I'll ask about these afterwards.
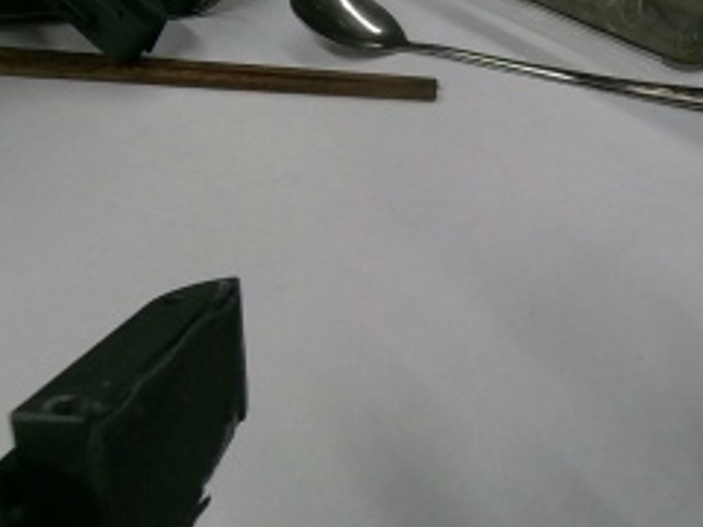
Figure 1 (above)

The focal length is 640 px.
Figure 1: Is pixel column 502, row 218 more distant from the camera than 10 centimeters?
Yep.

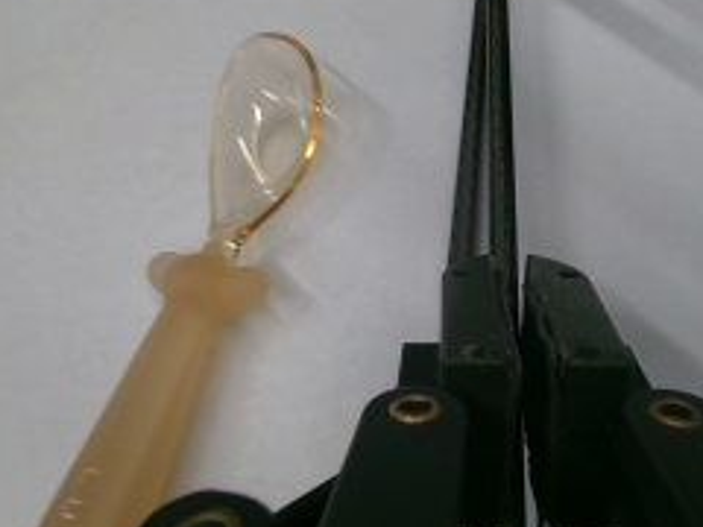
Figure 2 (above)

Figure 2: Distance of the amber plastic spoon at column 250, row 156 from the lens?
I'd estimate 15.2 centimeters.

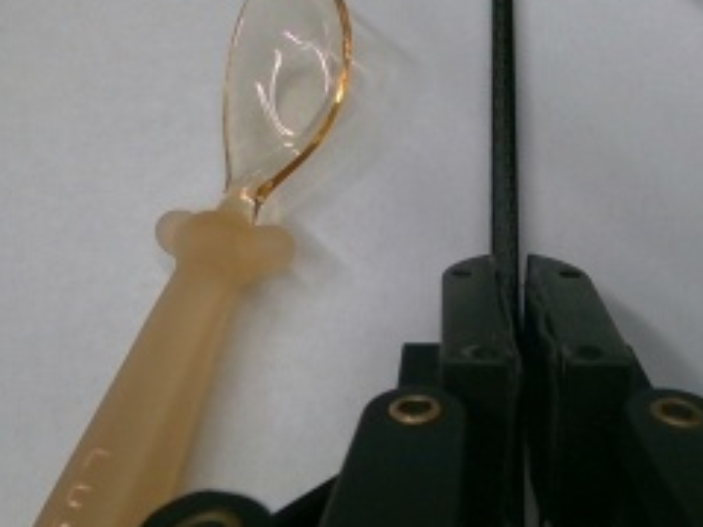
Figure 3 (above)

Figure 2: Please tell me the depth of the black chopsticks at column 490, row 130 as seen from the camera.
Maybe 13.0 centimeters.

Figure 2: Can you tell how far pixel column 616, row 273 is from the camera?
It's about 12.1 centimeters away.

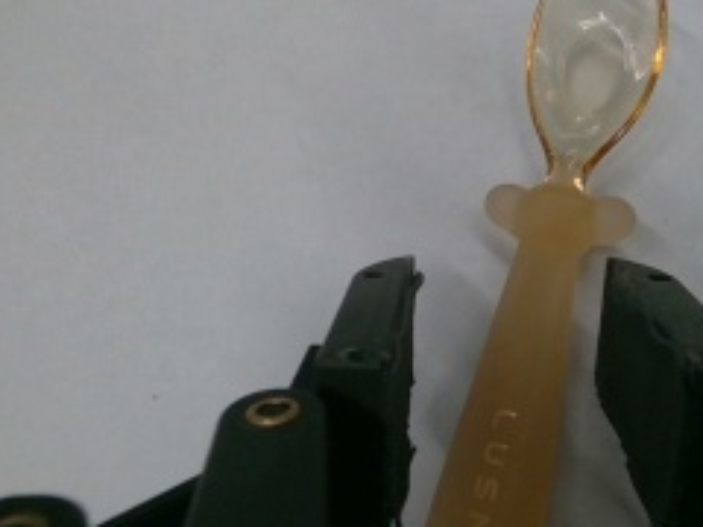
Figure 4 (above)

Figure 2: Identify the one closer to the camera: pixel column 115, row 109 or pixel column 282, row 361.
It's pixel column 282, row 361.

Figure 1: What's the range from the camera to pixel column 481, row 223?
18.9 centimeters.

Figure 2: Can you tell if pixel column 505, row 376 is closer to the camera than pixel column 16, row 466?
Yep.

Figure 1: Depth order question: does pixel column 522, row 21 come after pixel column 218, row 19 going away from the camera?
Nope.

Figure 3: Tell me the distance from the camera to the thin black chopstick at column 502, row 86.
I'd say 12.7 centimeters.

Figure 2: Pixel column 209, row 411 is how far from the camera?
Depth: 13.2 centimeters.

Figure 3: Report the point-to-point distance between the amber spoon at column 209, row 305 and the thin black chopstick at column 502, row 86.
The distance is about 7.1 centimeters.

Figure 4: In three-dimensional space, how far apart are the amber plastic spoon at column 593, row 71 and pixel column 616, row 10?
That's roughly 1.7 centimeters.

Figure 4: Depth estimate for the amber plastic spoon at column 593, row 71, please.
It's about 12.9 centimeters away.

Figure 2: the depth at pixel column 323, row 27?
16.2 centimeters, roughly.

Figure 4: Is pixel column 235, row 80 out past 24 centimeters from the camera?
Nope.

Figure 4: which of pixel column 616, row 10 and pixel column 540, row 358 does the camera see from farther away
Pixel column 616, row 10 is further away.

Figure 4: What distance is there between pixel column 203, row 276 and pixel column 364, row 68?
Looks like 5.7 centimeters.

